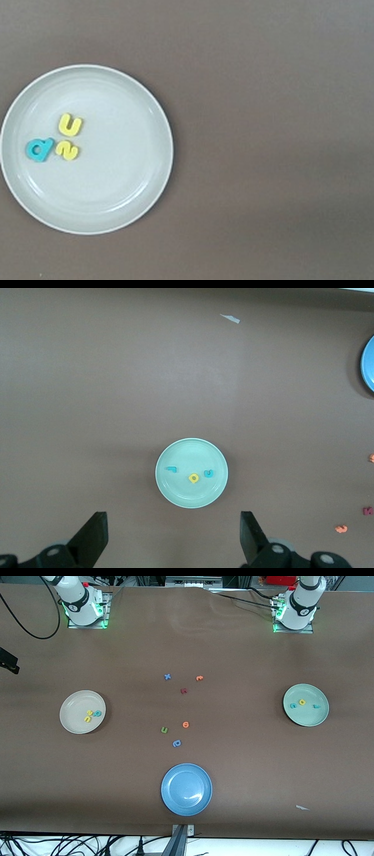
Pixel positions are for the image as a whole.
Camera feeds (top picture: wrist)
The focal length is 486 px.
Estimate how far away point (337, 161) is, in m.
0.583
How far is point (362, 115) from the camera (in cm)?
57.4
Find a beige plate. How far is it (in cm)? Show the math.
Location: (114, 185)
Endpoints: (86, 64), (86, 234)
Size in the image = 234 - 64 = 170 px
True size ≈ 20.0 cm
Depth = focal length × true size / size in the image = 486 × 20.0 / 170 = 57.2 cm
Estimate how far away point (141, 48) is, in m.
0.560
